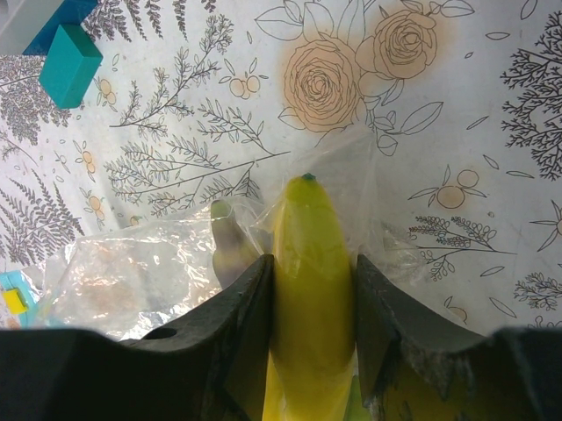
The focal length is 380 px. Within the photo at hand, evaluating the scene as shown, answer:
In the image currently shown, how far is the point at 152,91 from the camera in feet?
0.765

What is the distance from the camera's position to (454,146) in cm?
15.2

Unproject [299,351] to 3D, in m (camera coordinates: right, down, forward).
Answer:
(0.007, 0.048, 0.129)

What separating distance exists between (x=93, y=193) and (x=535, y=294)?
29.5 centimetres

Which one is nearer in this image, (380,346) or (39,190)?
(380,346)

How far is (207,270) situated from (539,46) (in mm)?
214

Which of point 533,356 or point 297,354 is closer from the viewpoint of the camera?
point 533,356

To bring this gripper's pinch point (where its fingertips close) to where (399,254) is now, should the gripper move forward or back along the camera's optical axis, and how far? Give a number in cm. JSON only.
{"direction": "forward", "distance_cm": 3.4}

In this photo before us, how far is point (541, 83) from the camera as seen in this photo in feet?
0.424

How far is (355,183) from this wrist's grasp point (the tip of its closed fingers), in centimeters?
5.2

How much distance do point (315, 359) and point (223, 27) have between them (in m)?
0.161

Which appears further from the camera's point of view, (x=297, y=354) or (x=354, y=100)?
(x=354, y=100)

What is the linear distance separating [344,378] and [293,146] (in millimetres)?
112

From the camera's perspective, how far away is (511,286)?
0.519 feet

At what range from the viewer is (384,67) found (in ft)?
0.516

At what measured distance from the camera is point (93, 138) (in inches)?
10.94

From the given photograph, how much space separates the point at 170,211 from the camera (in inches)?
10.26

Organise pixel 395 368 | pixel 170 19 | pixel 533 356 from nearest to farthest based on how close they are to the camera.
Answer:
1. pixel 533 356
2. pixel 395 368
3. pixel 170 19

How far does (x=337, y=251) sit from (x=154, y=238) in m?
0.178

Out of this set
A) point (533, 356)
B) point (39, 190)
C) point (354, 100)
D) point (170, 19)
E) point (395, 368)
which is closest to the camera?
point (533, 356)

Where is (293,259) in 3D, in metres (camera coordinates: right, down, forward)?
(0.005, 0.017, 0.131)

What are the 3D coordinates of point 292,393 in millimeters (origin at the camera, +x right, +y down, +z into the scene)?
(4, 64, 131)

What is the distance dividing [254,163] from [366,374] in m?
0.135

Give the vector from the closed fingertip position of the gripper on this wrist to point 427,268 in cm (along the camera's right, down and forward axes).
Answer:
(5.7, 0.8, 2.8)

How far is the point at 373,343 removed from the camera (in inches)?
3.57

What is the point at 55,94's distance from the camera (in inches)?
10.25

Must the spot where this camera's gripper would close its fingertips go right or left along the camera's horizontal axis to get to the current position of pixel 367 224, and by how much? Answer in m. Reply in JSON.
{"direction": "right", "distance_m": 0.030}
